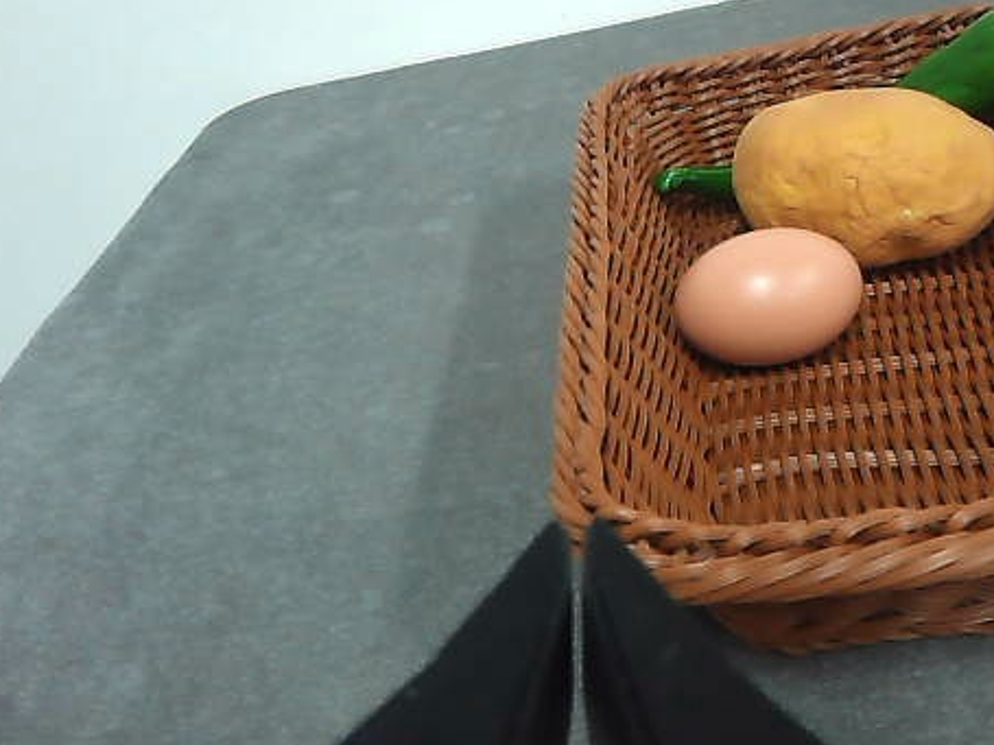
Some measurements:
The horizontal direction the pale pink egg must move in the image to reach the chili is right.
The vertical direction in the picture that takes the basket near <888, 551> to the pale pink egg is up.
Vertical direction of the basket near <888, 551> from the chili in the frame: down
